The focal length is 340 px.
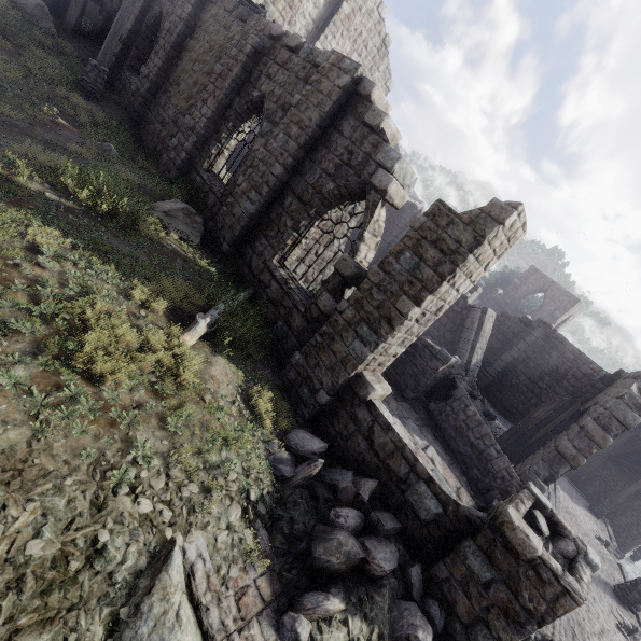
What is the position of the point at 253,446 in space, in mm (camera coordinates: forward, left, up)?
(6033, 1152, -2187)

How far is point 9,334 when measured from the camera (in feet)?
13.8

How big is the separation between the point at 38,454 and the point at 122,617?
70.7 inches

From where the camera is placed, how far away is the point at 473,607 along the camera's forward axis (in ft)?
17.6

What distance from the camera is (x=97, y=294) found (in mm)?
5580

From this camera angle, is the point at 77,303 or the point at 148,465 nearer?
the point at 148,465

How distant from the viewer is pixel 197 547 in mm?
4231

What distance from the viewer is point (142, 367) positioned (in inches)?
204

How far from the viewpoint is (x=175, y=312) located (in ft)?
22.3

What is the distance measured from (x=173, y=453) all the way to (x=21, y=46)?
17.3m

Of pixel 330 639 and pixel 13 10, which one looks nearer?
pixel 330 639

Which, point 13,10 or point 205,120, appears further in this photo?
point 13,10

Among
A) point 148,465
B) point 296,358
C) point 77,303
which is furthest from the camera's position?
point 296,358

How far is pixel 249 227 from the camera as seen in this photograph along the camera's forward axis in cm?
987

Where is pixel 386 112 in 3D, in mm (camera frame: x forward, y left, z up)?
(7932, -1536, 4829)

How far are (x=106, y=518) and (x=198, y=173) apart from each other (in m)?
11.2

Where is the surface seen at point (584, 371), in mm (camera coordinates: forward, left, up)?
(20345, -15806, -3016)

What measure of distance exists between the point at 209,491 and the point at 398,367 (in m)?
8.17

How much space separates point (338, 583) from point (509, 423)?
1990 centimetres

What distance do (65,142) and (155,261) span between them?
21.2 ft

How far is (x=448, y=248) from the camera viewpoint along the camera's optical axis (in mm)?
6398

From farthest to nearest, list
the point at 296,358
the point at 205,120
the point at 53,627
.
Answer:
the point at 205,120 → the point at 296,358 → the point at 53,627

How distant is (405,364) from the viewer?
11.7 meters
